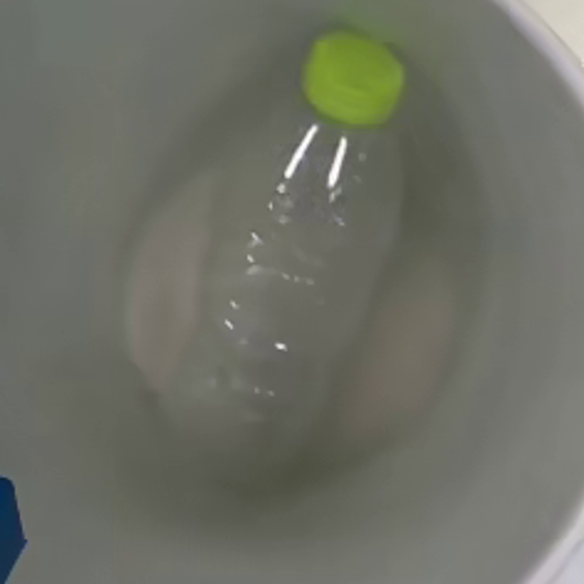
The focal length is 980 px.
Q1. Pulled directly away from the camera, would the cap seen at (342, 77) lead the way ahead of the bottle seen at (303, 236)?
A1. no

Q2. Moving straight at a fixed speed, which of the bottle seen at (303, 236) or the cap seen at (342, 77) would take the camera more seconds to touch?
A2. the bottle

